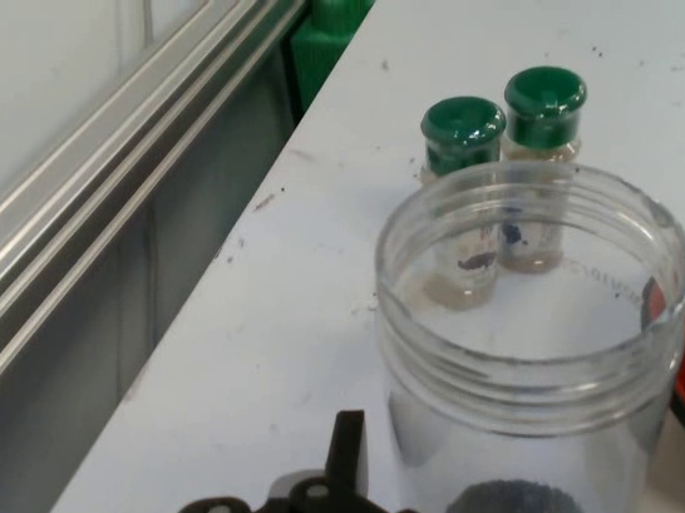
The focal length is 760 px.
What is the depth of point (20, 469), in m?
0.598
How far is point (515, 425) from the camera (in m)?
0.140
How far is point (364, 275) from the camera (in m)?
0.419
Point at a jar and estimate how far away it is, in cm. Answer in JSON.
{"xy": [528, 398], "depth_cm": 13.6}
